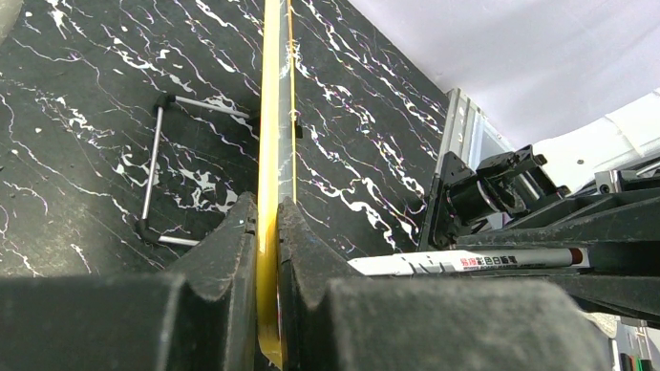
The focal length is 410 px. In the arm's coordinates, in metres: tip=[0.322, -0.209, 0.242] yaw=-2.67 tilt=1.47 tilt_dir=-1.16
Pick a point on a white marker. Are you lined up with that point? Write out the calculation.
White marker: at (454, 261)
Going straight down, the gripper lands at: (107, 313)
Gap right in the picture ≈ 0.109 m
Gap up in the picture ≈ -0.003 m
Picture right, in the arm's axes = (cos(yaw), sin(yaw)) = (cos(-2.67), sin(-2.67)) = (-0.891, -0.454)
Picture up, in the arm's axes = (-sin(yaw), cos(yaw)) = (0.454, -0.891)
Move = gap right × picture right + gap up × picture up = 0.109 × (-0.891, -0.454) + (-0.003) × (0.454, -0.891) = (-0.098, -0.047) m
Goal = tip + move = (0.322, -0.209) + (-0.098, -0.047) = (0.224, -0.256) m
Length of the move = √((-0.098)² + (-0.047)²) = 0.109 m
Lined up (within 0.02 m)? 0.109 ≥ 0.02, so no
